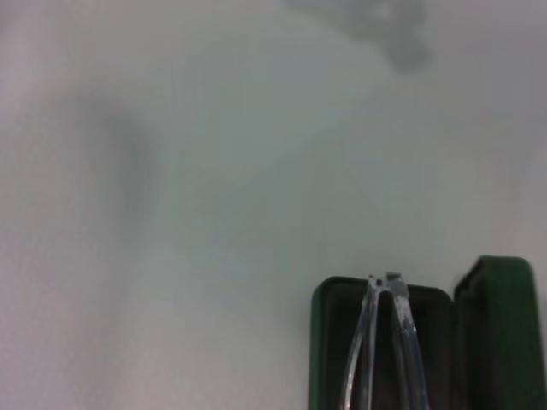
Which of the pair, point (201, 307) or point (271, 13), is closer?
point (201, 307)

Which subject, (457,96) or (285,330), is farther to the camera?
(457,96)

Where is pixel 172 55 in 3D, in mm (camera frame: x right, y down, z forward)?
(-61, -85, 296)

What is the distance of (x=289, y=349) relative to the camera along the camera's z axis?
0.251 meters

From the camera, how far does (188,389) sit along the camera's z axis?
0.237 m

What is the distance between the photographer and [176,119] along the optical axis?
0.928 ft

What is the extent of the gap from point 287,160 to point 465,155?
0.347 feet

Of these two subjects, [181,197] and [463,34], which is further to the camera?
[463,34]

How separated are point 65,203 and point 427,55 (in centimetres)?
22.9

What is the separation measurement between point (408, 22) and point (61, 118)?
21.7 cm

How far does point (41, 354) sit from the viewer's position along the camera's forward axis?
0.766ft

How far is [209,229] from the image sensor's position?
10.40 inches

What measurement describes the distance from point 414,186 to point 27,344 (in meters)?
0.210

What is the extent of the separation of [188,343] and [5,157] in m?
0.130

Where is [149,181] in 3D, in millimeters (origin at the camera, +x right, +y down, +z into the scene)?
(-67, -13, 268)

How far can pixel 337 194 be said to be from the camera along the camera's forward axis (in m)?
0.282

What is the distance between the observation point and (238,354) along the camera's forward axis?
24.6 cm

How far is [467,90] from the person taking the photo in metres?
0.320

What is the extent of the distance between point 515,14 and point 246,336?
0.276 meters

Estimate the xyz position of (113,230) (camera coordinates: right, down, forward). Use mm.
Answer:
(-82, 12, 257)

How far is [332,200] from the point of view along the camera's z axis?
0.922 feet
